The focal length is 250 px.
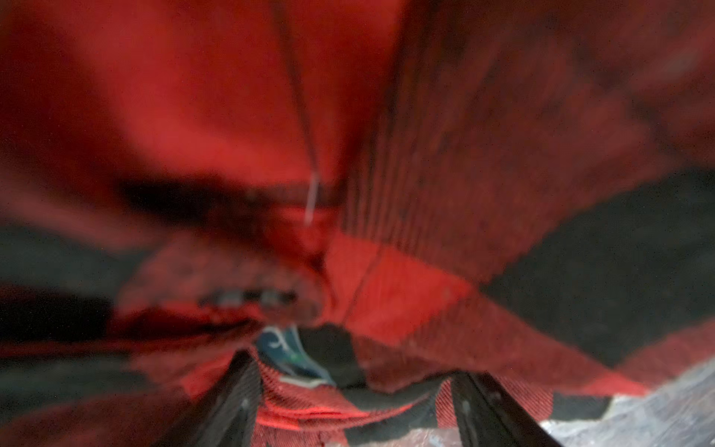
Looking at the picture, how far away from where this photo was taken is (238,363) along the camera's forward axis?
8.3 centimetres

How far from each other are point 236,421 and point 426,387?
67 millimetres

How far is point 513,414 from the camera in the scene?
0.209ft

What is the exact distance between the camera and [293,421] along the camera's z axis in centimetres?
10.4

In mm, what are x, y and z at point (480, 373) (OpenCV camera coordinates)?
(39, 45, 79)

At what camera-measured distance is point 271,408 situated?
0.098 meters

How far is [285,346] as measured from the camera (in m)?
0.082

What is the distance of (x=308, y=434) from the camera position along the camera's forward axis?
116 mm

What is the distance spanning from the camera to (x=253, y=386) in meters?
0.088

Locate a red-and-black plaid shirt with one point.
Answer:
(387, 290)

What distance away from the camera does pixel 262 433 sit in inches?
4.30

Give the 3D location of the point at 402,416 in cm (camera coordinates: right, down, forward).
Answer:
(2.2, 8.5, 11.7)
